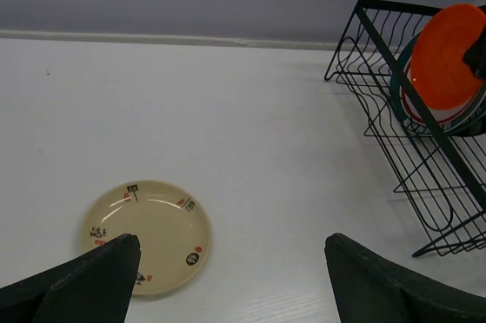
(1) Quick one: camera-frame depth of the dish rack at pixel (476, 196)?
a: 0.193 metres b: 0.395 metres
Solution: b: 0.395 metres
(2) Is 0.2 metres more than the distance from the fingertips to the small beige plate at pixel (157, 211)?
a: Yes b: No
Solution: b: No
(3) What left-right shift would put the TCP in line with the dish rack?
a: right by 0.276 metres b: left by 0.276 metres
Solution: a: right by 0.276 metres
